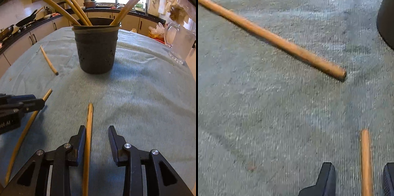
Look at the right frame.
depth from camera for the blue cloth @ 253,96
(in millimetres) 155 millimetres
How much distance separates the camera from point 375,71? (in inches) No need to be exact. 6 inches
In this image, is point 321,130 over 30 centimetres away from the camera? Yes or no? no
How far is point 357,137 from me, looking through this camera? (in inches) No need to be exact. 5 inches
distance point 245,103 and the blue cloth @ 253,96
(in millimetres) 8 millimetres
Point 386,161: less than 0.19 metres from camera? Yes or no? yes
